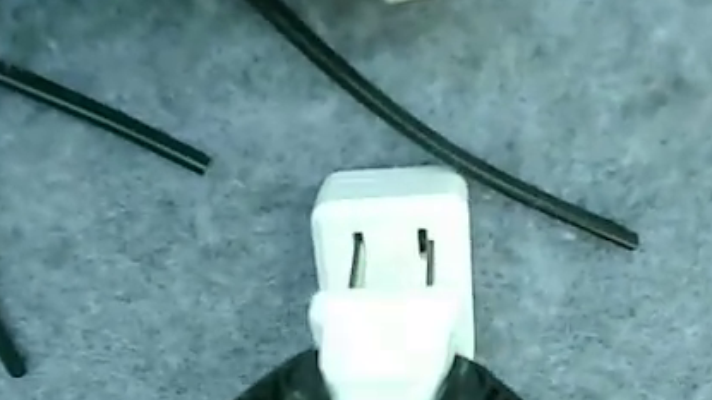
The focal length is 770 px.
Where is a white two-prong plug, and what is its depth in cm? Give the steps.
Location: (393, 313)
Endpoints: (319, 365), (453, 359)
Span in pixels = √((453 − 319)² + (365 − 359)²) = 134 px
Real span ≈ 2.1 cm
Distance from the camera = focal length × real span ÷ span in pixels = 770 × 2.1 ÷ 134 = 12.1 cm
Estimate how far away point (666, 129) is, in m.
0.151
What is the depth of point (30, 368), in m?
0.176
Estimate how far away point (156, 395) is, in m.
0.180
